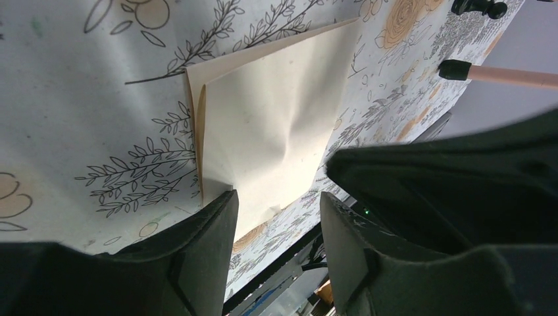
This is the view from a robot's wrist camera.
**In terms of distance to the camera, which is greater: point x=485, y=17 or point x=209, y=220?
A) point x=209, y=220
B) point x=485, y=17**
B) point x=485, y=17

**How far from the camera would you say point x=235, y=76 is?
A) 6 in
B) 4 in**
B) 4 in

**For this image, determine the depth of point x=542, y=155.
A) 7 in
B) 25 in
C) 4 in
D) 14 in**
C) 4 in

